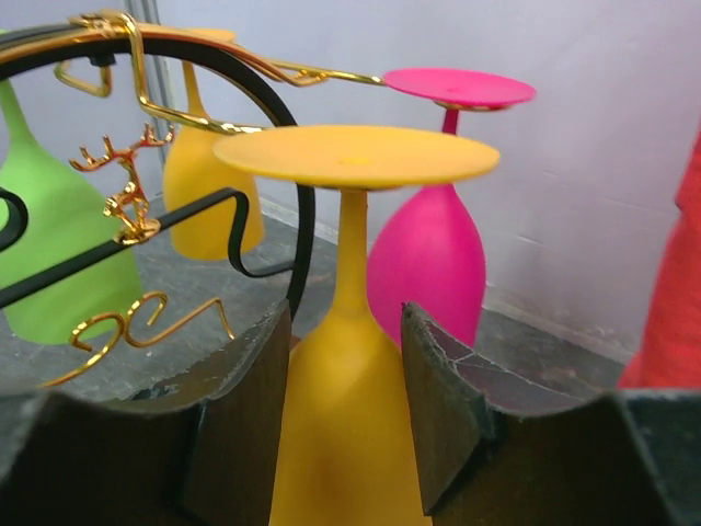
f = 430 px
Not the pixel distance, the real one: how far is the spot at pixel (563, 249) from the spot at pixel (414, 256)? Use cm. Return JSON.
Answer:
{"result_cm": 23.5}
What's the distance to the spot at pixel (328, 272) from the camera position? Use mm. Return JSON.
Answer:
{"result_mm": 528}
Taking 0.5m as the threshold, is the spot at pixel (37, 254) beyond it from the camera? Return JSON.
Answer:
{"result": false}
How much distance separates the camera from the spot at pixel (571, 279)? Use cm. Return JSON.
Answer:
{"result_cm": 41.6}
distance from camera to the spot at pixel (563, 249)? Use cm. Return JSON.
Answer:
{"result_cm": 40.7}
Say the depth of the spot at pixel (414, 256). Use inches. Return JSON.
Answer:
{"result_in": 9.5}
